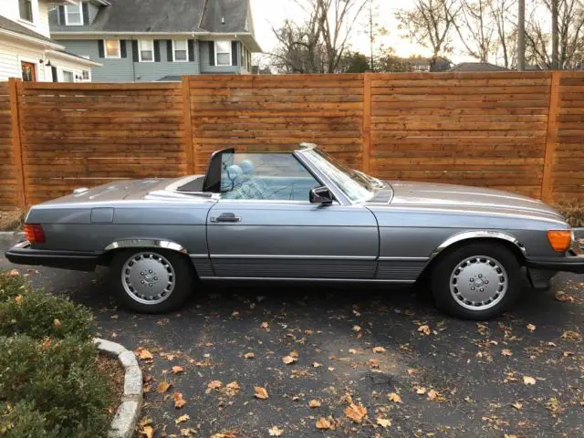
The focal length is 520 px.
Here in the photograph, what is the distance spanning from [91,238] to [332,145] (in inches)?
167

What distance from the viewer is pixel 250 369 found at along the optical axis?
3.72m

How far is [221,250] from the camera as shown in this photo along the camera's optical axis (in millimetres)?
4434

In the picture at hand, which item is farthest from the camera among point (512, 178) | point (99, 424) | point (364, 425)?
point (512, 178)

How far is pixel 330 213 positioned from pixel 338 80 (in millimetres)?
3873

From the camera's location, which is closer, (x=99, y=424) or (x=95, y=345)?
(x=99, y=424)

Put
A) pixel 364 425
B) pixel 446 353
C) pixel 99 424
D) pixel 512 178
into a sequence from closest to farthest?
pixel 99 424, pixel 364 425, pixel 446 353, pixel 512 178

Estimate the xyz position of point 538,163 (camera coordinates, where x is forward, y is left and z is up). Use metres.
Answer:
(7.71, -3.64, 0.81)

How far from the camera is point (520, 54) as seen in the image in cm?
1644

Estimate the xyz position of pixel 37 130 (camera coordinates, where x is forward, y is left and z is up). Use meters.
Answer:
(8.01, 3.89, 1.36)

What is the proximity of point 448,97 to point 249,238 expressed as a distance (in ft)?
15.1

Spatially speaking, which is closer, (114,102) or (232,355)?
(232,355)

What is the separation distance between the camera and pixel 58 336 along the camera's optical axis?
3312mm

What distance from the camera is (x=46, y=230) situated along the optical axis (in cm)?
459

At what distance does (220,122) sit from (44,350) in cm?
548

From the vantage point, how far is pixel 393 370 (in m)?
3.66

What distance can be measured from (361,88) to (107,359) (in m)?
5.41

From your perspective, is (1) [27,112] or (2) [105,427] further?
(1) [27,112]

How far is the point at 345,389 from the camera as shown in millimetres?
3438

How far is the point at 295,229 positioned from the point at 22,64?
55.7ft

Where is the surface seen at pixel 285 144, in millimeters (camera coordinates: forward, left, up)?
(4852, 64, 690)

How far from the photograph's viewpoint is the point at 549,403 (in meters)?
3.25

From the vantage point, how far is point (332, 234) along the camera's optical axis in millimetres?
4309
